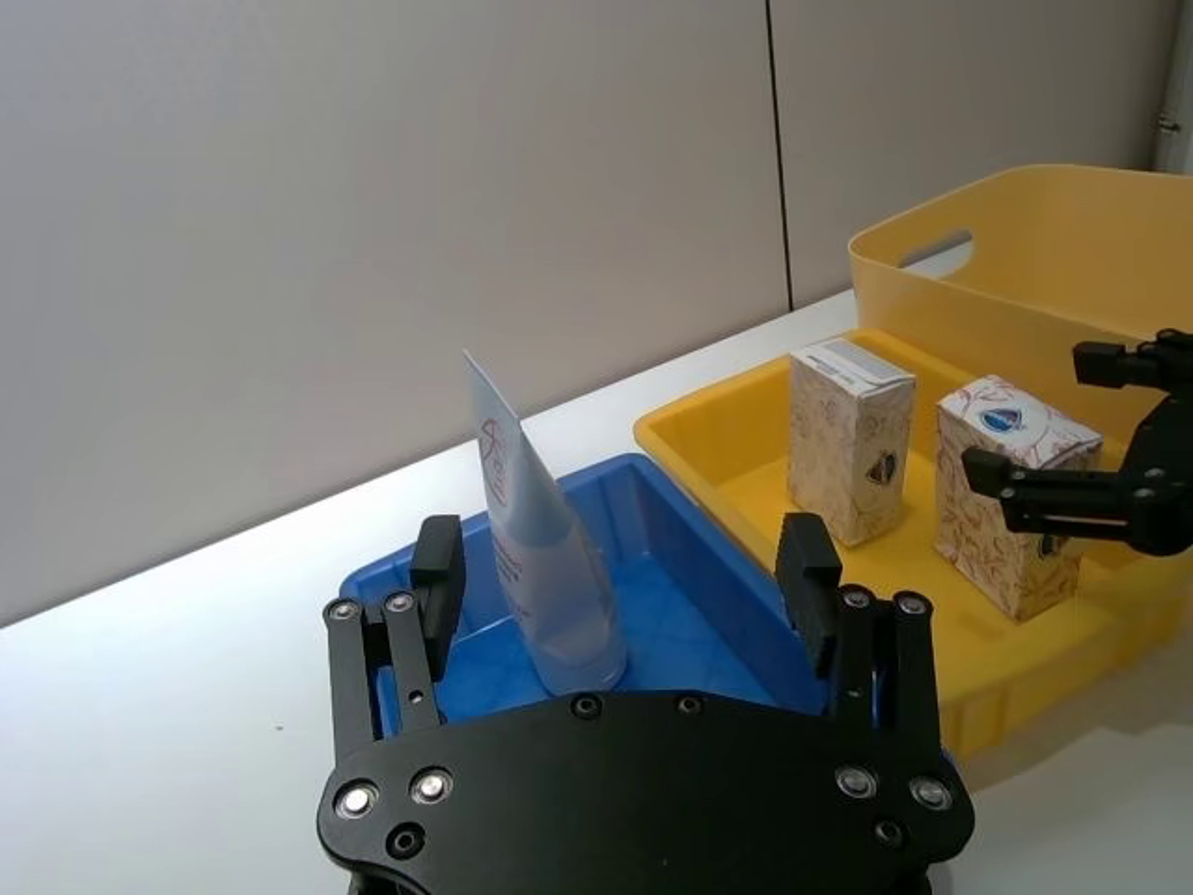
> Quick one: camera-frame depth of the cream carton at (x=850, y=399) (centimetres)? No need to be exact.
Close to 36cm.
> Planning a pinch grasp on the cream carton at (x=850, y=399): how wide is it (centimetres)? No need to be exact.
Close to 6cm.
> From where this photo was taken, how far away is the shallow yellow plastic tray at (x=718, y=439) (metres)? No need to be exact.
Estimated at 0.46m.
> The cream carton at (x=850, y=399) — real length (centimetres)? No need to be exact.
11cm.
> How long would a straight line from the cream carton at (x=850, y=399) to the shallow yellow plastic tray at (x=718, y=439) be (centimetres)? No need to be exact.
That's roughly 11cm.
